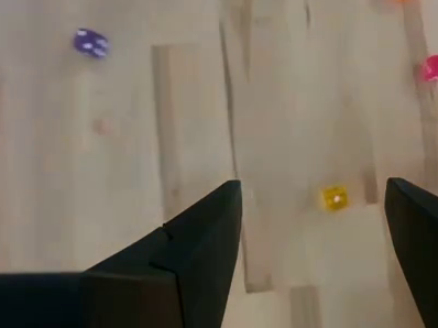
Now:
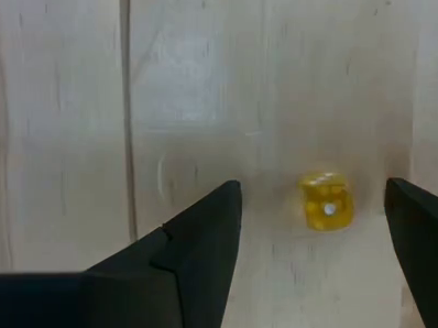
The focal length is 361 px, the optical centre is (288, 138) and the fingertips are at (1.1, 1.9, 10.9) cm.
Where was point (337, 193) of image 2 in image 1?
[339, 191]
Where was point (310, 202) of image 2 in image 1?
[326, 196]
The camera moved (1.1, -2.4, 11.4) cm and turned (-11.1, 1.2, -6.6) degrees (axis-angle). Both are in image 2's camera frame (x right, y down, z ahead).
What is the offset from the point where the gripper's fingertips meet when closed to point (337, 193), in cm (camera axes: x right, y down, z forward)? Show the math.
In image 1: (339, 191)
Lens distortion: small
With the camera's turn undone = (339, 191) rotated by (11.1, -1.2, 6.6) degrees = (328, 126)
Parallax in y = 126 - 193 = -67 px
Pixels from centre = 126 - 138 = -12 px
Depth = (focal length × move down - pixels from centre × move ahead) / parallax = (361 × (-2.4) - (-12) × 11.4) / (-67) = (-866.4 - (-136.8)) / (-67) = -729.6 / (-67) = 10.9 cm
Right of the camera = (x - centre x) × depth / focal length = (337 - 288) × 10.9 / 361 = 1.5 cm
Down from the camera = (y - centre y) × depth / focal length = (193 - 138) × 10.9 / 361 = 1.7 cm
From the fingertips = (right, down, depth) - fingertips = (1.5, 1.7, 10.9) - (1.1, 1.9, 10.9) = (0.4, -0.2, 0.0) cm
Between the fingers? yes
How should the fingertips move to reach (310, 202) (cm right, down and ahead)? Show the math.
In image 1: (326, 196)
Lens distortion: small
With the camera's turn undone = (326, 196) rotated by (11.1, -1.2, 6.6) degrees = (315, 129)
Parallax in y = 129 - 202 = -73 px
Pixels from centre = 129 - 138 = -9 px
Depth = (focal length × move down - pixels from centre × move ahead) / parallax = (361 × (-2.4) - (-9) × 11.4) / (-73) = (-866.4 - (-102.6)) / (-73) = -763.8 / (-73) = 10.5 cm
Right of the camera = (x - centre x) × depth / focal length = (310 - 288) × 10.5 / 361 = 0.6 cm
Down from the camera = (y - centre y) × depth / focal length = (202 - 138) × 10.5 / 361 = 1.9 cm
From the fingertips = (right, down, depth) - fingertips = (0.6, 1.9, 10.5) - (1.1, 1.9, 10.9) = (-0.5, 0.0, -0.4) cm
Between the fingers? yes
